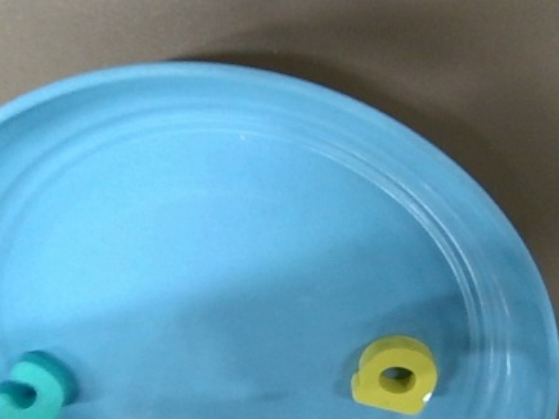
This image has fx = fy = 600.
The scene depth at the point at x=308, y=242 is 17 cm.
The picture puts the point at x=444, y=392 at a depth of 19 cm.
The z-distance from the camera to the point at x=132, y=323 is 19 cm.
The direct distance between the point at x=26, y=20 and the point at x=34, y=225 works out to 6 cm.
